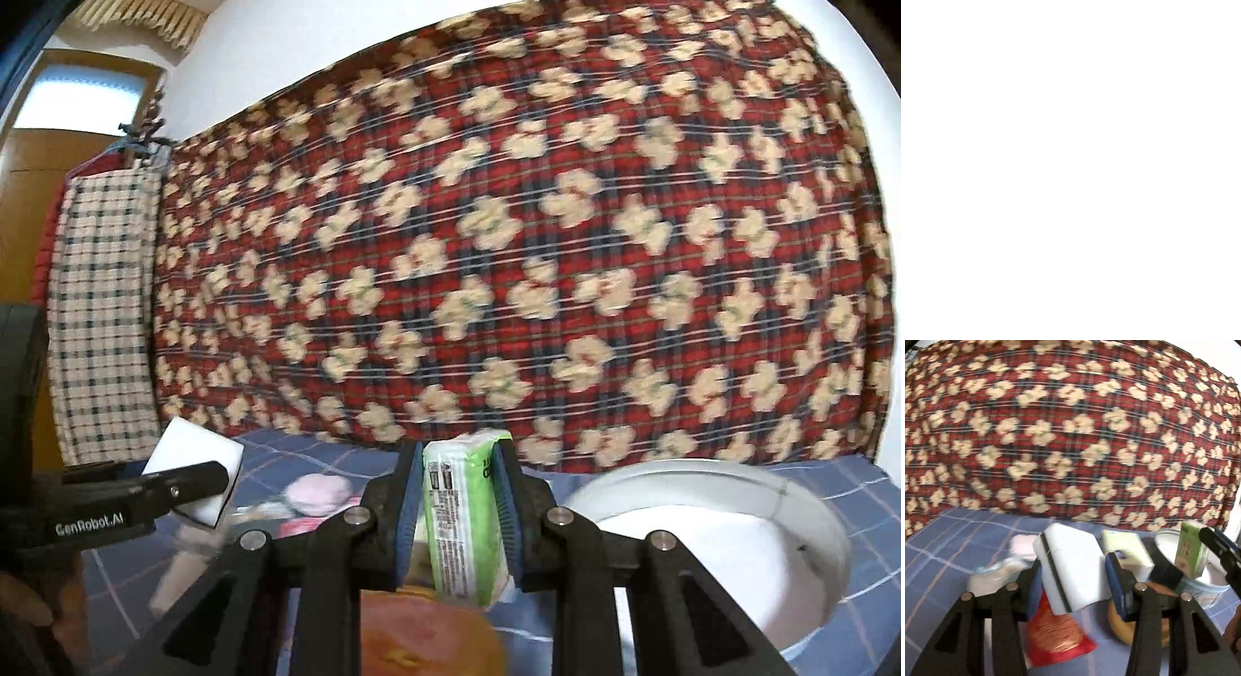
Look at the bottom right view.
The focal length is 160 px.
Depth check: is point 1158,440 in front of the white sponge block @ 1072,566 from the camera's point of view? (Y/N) N
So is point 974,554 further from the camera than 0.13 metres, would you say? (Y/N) Y
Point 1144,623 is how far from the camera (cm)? 4.8 centimetres
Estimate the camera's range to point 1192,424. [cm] 38.6 centimetres
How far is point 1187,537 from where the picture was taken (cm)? 16.2 centimetres
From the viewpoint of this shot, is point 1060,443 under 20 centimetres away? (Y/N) N
